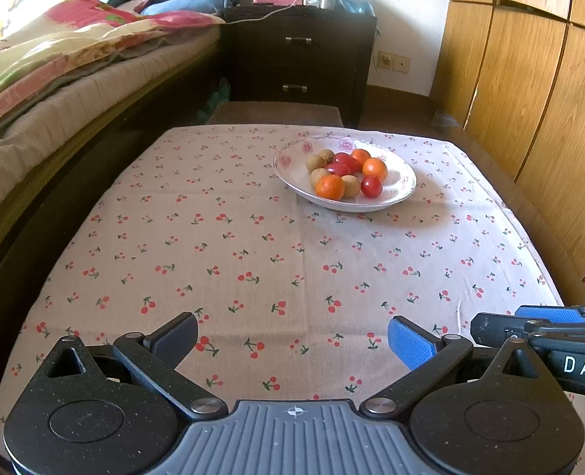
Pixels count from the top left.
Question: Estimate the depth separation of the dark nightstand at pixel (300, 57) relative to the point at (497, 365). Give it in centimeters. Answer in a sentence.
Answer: The dark nightstand at pixel (300, 57) is farther by 89.7 cm.

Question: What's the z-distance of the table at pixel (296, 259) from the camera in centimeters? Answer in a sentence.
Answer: The table at pixel (296, 259) sits about 28.4 cm away.

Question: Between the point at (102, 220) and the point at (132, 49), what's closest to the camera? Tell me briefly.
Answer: Should be the point at (102, 220).

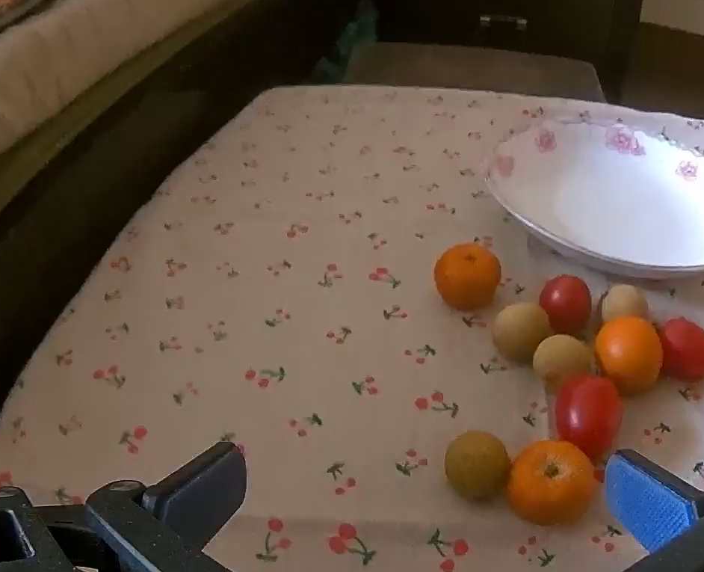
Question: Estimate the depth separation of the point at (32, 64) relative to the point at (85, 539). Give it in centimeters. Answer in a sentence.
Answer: The point at (32, 64) is farther by 19.2 cm.

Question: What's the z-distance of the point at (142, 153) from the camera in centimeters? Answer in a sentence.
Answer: The point at (142, 153) sits about 39.9 cm away.

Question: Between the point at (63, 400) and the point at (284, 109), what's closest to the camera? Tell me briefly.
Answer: Should be the point at (63, 400).

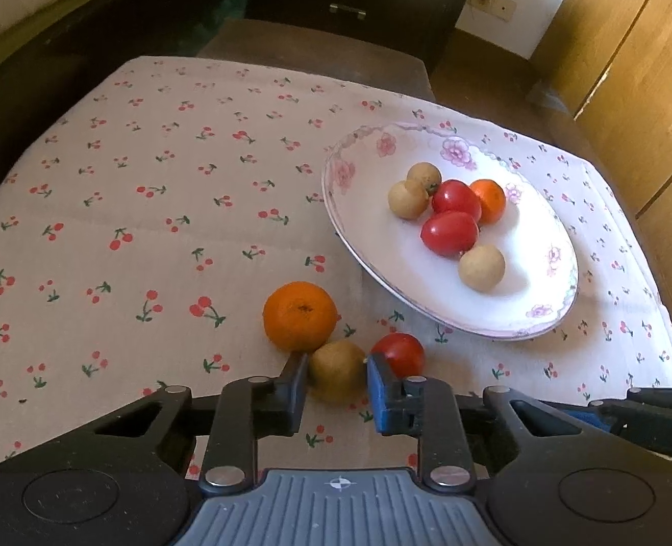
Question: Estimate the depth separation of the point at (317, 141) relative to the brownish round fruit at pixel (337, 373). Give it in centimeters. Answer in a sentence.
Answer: The point at (317, 141) is farther by 15.0 cm.

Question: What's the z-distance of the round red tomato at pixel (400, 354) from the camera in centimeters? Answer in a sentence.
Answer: The round red tomato at pixel (400, 354) sits about 17.2 cm away.

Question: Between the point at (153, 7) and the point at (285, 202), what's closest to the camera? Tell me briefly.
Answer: Should be the point at (285, 202).

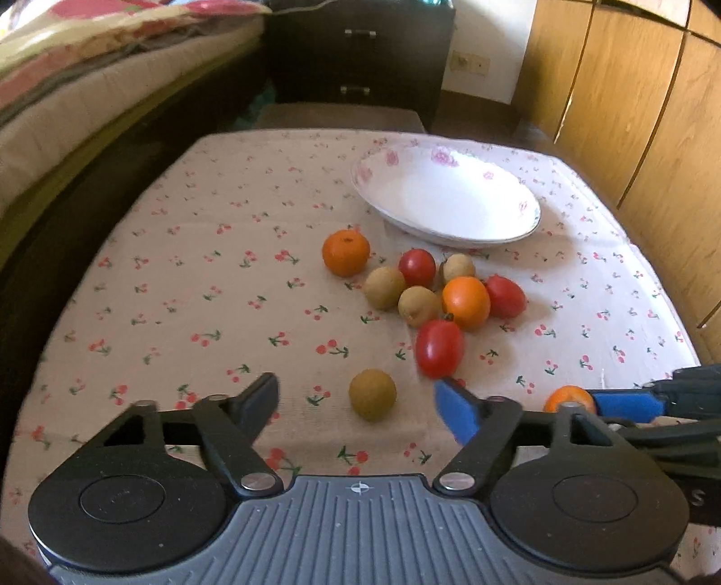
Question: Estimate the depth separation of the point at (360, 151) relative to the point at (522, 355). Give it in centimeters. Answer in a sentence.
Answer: The point at (360, 151) is farther by 18.5 cm.

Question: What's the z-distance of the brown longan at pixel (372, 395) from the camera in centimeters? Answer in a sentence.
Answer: The brown longan at pixel (372, 395) sits about 16.8 cm away.

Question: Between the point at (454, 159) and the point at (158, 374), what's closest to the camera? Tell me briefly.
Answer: Should be the point at (158, 374).

